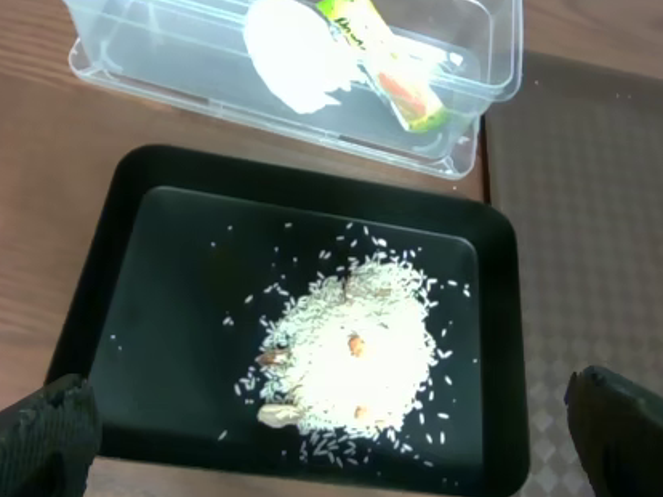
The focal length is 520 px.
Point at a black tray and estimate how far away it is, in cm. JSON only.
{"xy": [202, 214], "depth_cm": 36.7}
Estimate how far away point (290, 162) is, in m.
0.40
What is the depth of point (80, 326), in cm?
29.8
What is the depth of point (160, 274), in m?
0.34
